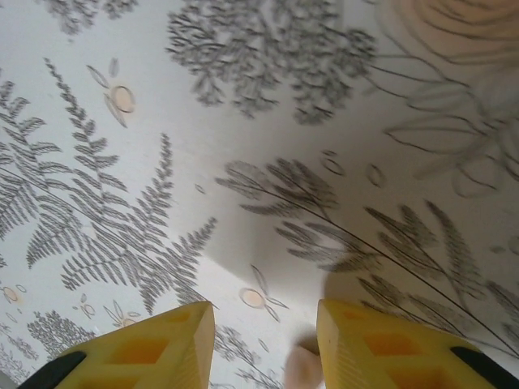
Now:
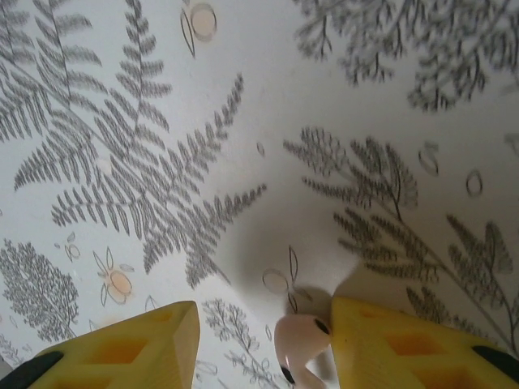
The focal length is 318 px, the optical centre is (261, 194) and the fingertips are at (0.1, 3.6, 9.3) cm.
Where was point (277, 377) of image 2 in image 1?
[285, 384]
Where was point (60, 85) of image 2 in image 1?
[37, 175]
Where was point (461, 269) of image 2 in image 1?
[395, 251]
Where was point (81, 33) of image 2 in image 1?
[39, 131]
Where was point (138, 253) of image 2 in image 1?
[138, 299]
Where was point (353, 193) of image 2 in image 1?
[284, 207]
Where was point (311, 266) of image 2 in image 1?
[275, 277]
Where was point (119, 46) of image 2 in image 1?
[69, 134]
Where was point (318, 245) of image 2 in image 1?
[273, 258]
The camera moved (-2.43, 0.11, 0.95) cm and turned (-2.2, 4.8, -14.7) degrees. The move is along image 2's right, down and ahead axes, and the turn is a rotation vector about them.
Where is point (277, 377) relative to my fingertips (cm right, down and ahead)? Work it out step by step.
In image 1: (285, 384)
Lens distortion: small
Without the rotation = (285, 384) rotated by (2.2, -4.8, 14.7) degrees = (212, 365)
Disparity in x = 212 - 277 = -65 px
Pixels from centre = 212 - 261 = -49 px
Depth = (focal length * move right - pixels from centre * move ahead) / disparity = (318 * (-2.43) - (-49) * 0.95) / (-65) = (-772.74 - (-46.55)) / (-65) = -726.19 / (-65) = 11.2 cm
Right of the camera = (x - centre x) * depth / focal length = (277 - 261) * 11.2 / 318 = 0.6 cm
Down from the camera = (y - centre y) * depth / focal length = (377 - 194) * 11.2 / 318 = 6.4 cm
Offset = (right, down, depth) - fingertips = (0.6, 6.4, 11.2) - (0.1, 3.6, 9.3) = (0.5, 2.8, 1.9) cm
Between the fingers? no
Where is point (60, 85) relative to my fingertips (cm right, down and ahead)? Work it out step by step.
In image 1: (37, 175)
Lens distortion: small
Without the rotation = (37, 175) rotated by (2.2, -4.8, 14.7) degrees = (8, 97)
Disparity in x = 8 - 60 = -52 px
Pixels from centre = 8 - 261 = -253 px
Depth = (focal length * move right - pixels from centre * move ahead) / disparity = (318 * (-2.43) - (-253) * 0.95) / (-52) = (-772.74 - (-240.35)) / (-52) = -532.39 / (-52) = 10.2 cm
Right of the camera: about -6.6 cm
Down from the camera: about -3.5 cm
Offset = (right, down, depth) - fingertips = (-6.6, -3.5, 10.2) - (0.1, 3.6, 9.3) = (-6.7, -7.1, 0.9) cm
Between the fingers? no
